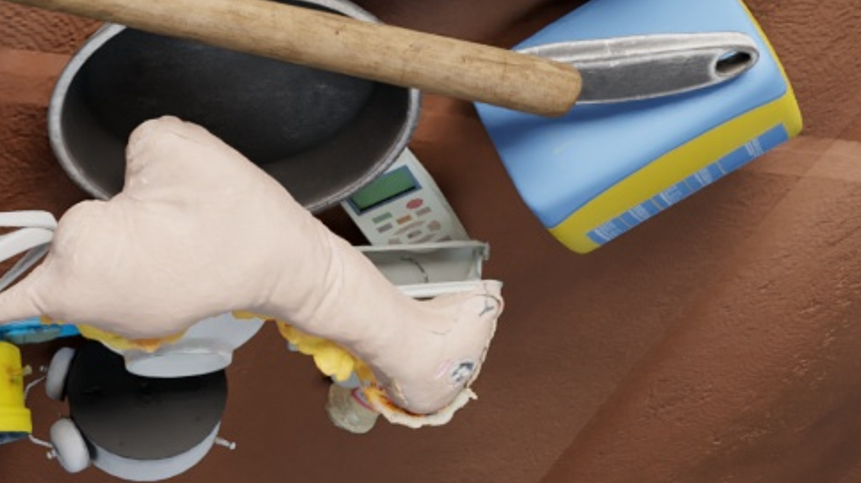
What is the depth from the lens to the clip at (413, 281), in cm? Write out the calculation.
Edges: (278, 329), (487, 245)
Actual size parallel to the image plane ≈ 13.6 cm
Size in pixels = √((487 - 278)² + (329 - 245)²) = 225 px
Focal length ≈ 1640 px
Depth = focal length · actual size / size in pixels = 1640 · 13.6 / 225 = 99.1 cm
